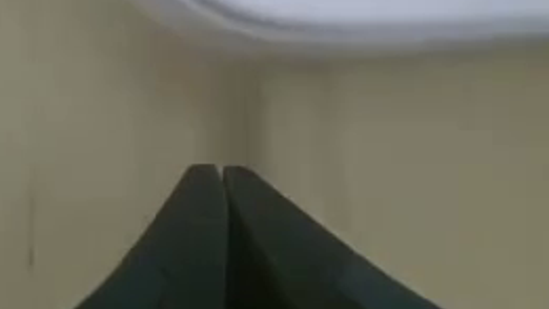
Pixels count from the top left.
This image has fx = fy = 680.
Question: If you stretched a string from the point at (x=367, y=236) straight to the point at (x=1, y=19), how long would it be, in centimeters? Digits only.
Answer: 11.4

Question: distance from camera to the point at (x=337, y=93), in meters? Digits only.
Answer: 0.172

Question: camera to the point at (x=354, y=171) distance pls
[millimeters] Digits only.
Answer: 174

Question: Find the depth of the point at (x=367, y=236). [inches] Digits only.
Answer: 6.7

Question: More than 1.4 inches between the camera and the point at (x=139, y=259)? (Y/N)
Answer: Y.

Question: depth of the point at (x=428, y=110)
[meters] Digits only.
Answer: 0.172

